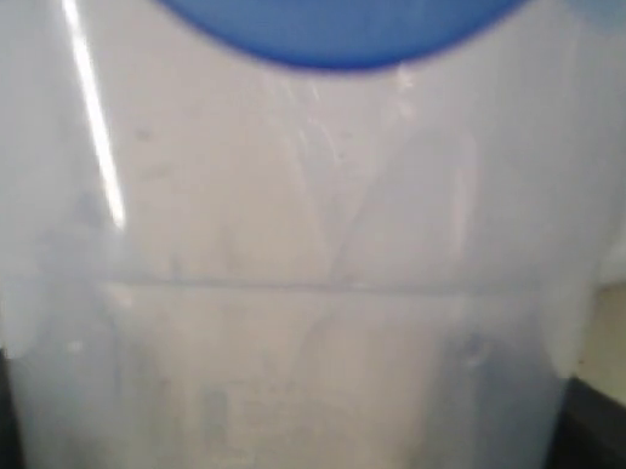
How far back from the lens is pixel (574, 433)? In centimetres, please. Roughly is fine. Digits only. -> 8
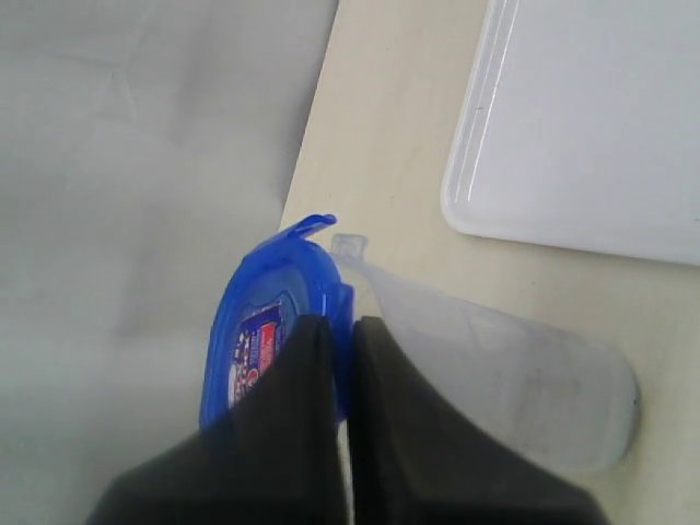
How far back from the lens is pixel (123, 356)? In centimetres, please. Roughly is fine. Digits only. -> 48
